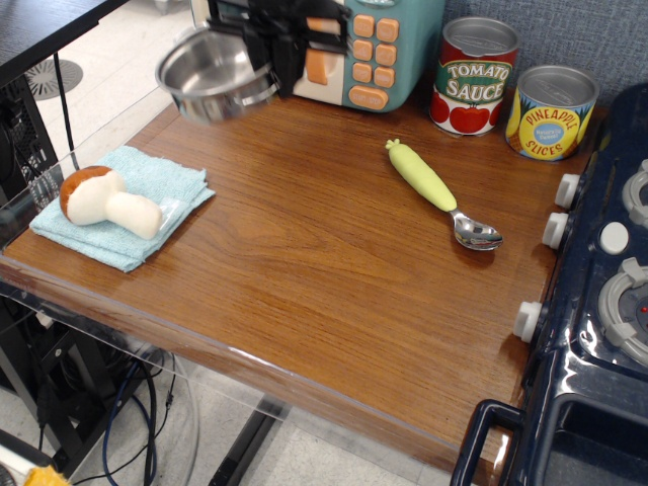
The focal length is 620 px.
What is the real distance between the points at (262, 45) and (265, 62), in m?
0.015
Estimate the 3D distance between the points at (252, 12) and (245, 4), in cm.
1.4
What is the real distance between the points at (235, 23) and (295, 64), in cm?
4.9
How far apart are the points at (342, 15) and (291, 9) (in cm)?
3.3
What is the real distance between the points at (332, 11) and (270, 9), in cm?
3.9
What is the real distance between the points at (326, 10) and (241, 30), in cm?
6.4
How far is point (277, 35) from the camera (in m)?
0.408
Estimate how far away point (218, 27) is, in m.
0.420
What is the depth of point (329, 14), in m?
0.385
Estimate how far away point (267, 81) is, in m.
0.434
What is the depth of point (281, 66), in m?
0.415
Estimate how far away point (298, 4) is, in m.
0.392
